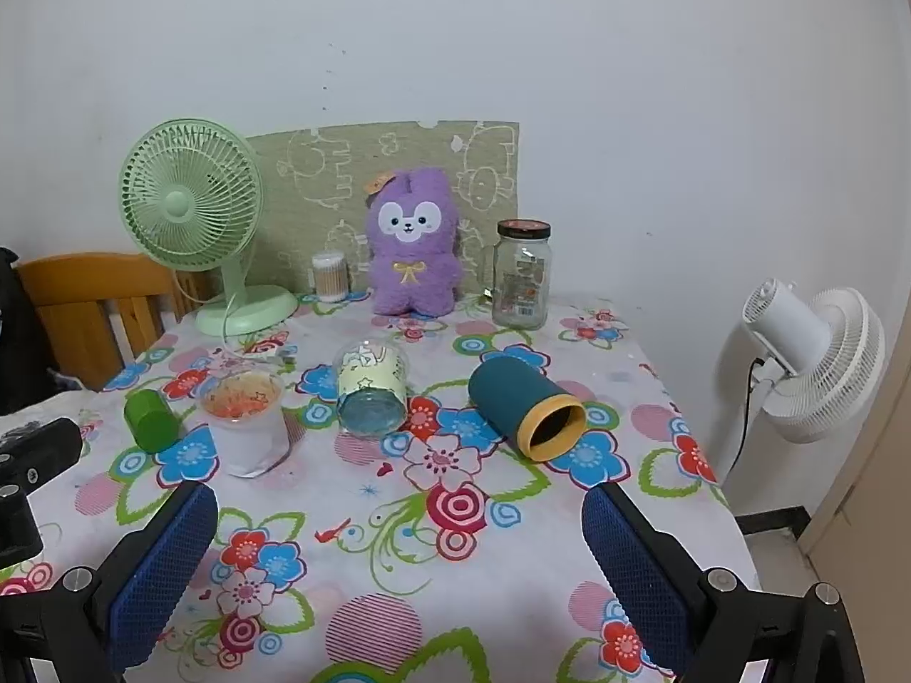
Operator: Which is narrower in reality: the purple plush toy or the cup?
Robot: The cup
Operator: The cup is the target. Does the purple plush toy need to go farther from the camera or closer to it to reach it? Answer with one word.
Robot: Closer
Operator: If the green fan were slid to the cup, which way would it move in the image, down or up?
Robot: Down
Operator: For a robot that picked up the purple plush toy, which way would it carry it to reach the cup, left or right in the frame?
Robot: Left
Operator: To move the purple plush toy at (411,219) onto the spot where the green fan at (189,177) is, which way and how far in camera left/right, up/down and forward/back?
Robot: Left by 28.5cm, up by 3.2cm and back by 12.7cm
